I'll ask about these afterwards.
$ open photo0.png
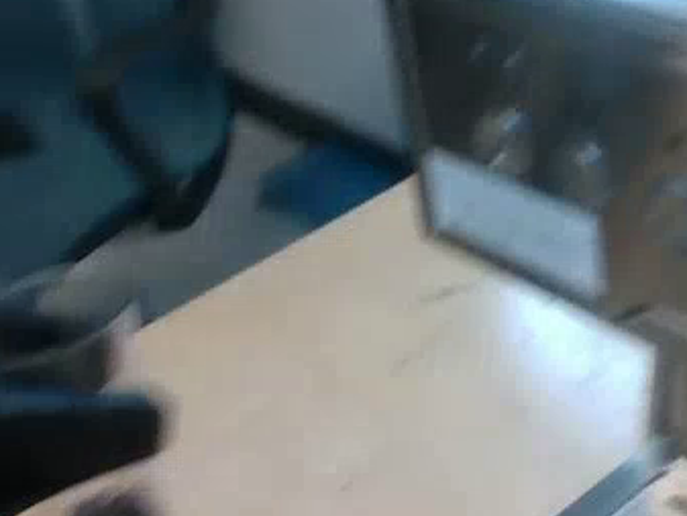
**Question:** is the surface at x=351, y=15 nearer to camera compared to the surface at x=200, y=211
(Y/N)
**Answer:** N.

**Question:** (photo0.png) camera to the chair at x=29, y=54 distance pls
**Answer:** 169.9 cm.

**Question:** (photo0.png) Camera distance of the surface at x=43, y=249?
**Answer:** 144.2 cm.

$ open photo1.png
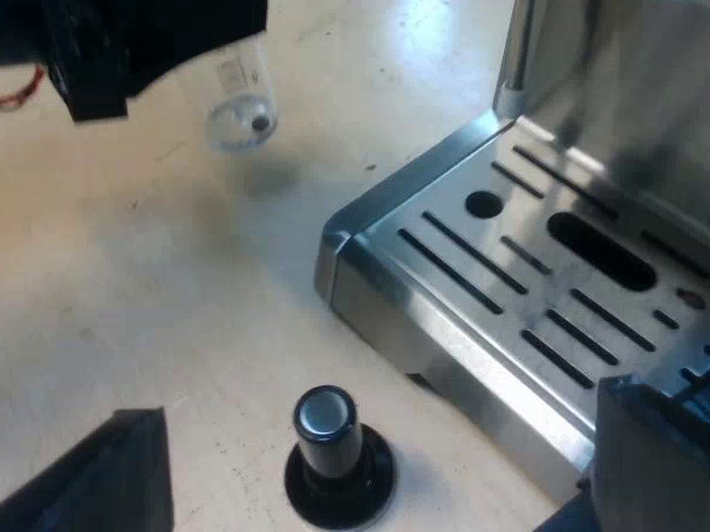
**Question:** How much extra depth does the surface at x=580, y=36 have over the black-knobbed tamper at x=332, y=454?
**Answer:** 4.3 cm.

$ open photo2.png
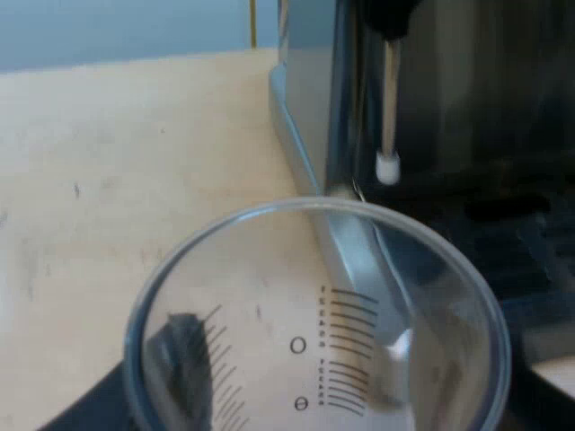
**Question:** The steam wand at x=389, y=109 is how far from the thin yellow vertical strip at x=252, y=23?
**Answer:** 78.7 cm.

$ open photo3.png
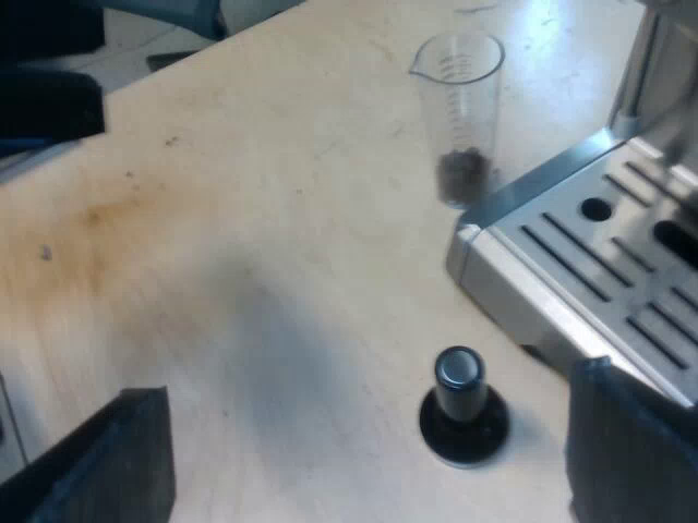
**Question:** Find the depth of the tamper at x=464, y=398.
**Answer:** 32.6 cm.

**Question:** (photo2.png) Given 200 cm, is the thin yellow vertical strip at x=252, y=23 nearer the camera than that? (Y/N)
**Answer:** Y.

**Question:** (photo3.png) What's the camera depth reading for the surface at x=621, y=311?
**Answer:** 34.5 cm.

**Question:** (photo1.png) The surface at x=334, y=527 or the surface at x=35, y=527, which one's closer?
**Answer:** The surface at x=35, y=527.

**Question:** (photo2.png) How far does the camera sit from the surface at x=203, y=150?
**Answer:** 46.6 cm.

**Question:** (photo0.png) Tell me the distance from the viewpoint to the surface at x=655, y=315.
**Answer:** 32.7 cm.

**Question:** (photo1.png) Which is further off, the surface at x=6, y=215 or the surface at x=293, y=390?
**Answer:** The surface at x=6, y=215.

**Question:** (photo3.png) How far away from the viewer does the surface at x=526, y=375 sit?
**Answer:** 39.1 cm.

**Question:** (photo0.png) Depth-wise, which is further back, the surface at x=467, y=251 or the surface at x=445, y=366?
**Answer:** The surface at x=445, y=366.

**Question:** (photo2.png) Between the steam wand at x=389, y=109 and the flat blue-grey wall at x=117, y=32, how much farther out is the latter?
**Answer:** 65.4 cm.

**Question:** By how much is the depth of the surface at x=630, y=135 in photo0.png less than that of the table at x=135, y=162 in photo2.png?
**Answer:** 15.4 cm.

